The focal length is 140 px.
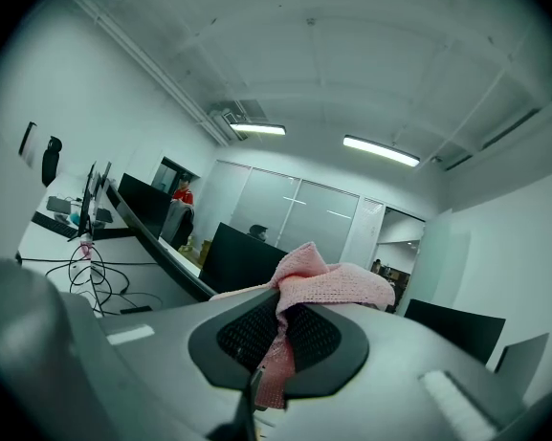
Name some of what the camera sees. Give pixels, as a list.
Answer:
- monitor (147,203)
- cloth (328,280)

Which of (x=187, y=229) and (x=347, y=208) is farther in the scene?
(x=347, y=208)

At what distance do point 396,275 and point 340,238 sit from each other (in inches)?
57.80

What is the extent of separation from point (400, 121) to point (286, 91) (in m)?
2.015

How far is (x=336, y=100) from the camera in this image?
67.42 inches

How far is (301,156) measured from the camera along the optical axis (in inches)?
111.02

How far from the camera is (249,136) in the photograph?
10.936 ft

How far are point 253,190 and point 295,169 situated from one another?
3.225 ft

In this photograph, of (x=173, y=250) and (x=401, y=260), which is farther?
(x=401, y=260)

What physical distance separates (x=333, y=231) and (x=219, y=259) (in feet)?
7.282

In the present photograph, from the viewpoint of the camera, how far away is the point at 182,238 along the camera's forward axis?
130.8cm

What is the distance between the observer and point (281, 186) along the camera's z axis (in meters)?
2.837

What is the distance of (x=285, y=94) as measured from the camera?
1.982m

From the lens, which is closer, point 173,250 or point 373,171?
point 173,250

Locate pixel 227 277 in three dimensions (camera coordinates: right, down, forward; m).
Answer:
(-0.201, 0.234, 0.557)

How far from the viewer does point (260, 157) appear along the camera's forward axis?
3.115m

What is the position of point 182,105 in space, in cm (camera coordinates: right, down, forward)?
(-185.5, -219.9, 208.0)

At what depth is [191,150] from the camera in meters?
2.993
